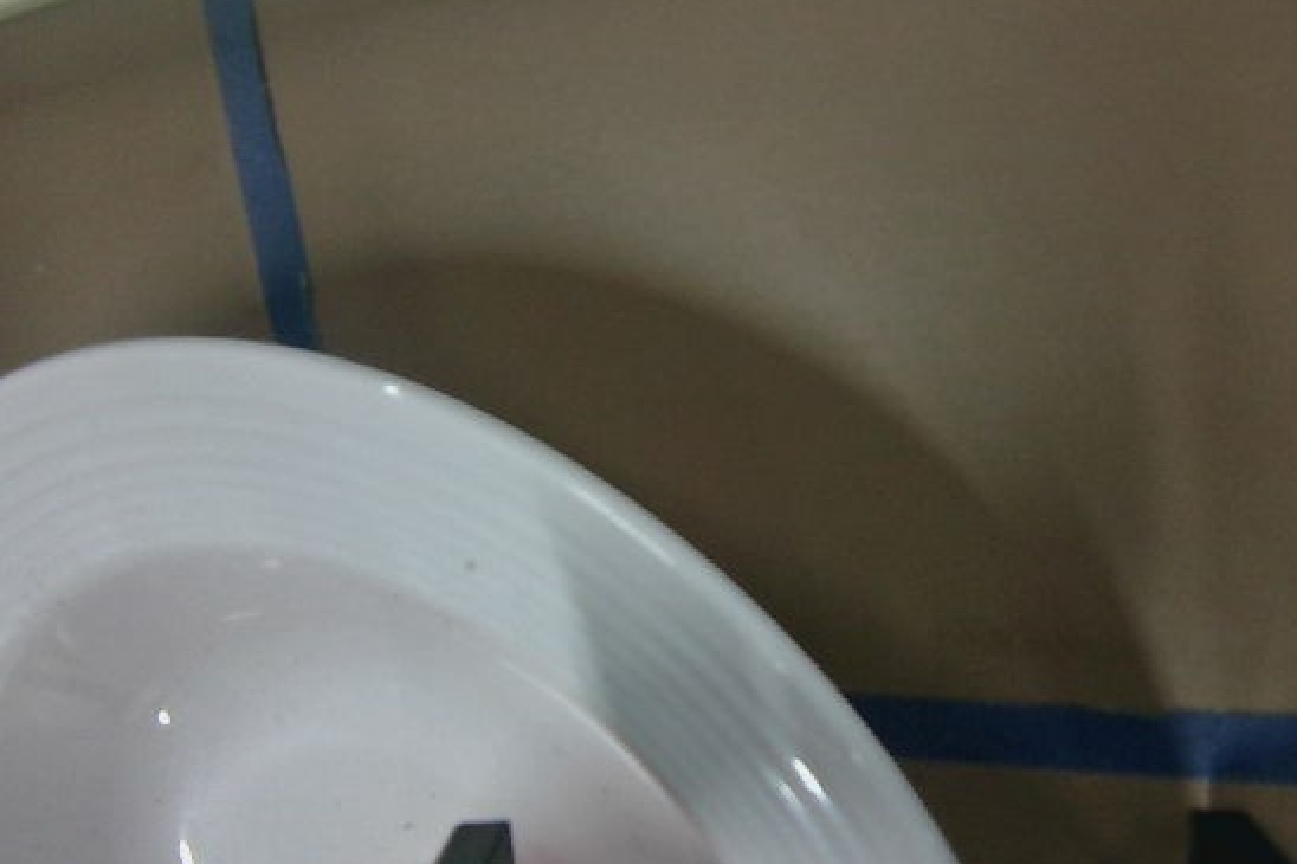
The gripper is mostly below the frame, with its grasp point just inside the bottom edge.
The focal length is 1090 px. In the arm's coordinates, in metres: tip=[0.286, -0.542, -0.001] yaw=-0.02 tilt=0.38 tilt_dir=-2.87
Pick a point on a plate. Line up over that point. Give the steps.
Plate: at (323, 621)
Where the gripper would land: (845, 846)
Gap right in the image ≈ -0.084 m
Gap up in the image ≈ 0.028 m
Image right, in the arm's axes = (cos(yaw), sin(yaw)) = (cos(-0.02), sin(-0.02)) = (1.000, -0.020)
Image up, in the arm's axes = (-sin(yaw), cos(yaw)) = (0.020, 1.000)
Move = gap right · image right + gap up · image up = -0.084 · (1.000, -0.020) + 0.028 · (0.020, 1.000) = (-0.083, 0.030) m
New position = tip + move = (0.286, -0.542) + (-0.083, 0.030) = (0.203, -0.512) m
Distance to move = √((-0.083)² + 0.030²) = 0.088 m
Already lined up (within 0.02 m)? 0.088 ≥ 0.02, so no
